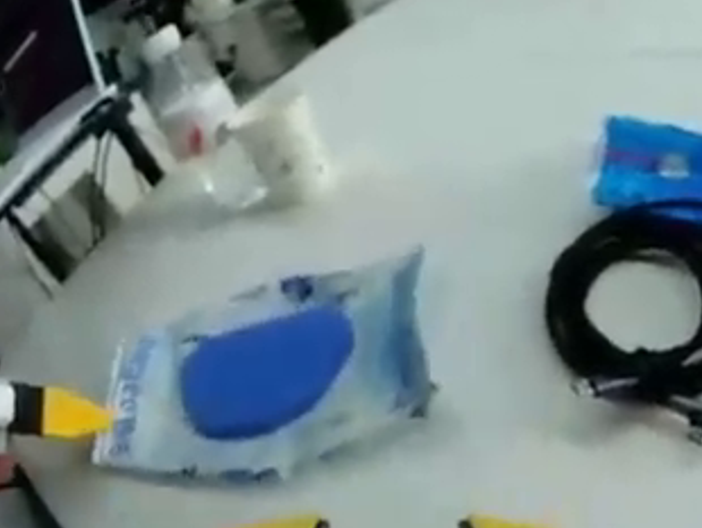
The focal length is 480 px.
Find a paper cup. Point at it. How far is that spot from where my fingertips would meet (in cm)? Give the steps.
Where the fingertips would meet: at (419, 486), depth ≈ 12.8 cm
Paper cup: at (275, 128), depth ≈ 33.2 cm
Forward = object depth - fingertip depth = 33.2 - 12.8 = 20.4 cm
Right of the fingertips ≈ -8.7 cm
Down from the fingertips ≈ -17.4 cm
Total distance = √(forward² + right² + down²) = √(20.4² + (-8.7)² + (-17.4)²) = 28.2 cm
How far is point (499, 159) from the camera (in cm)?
32.8
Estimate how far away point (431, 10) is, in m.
0.78
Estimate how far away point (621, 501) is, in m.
0.14
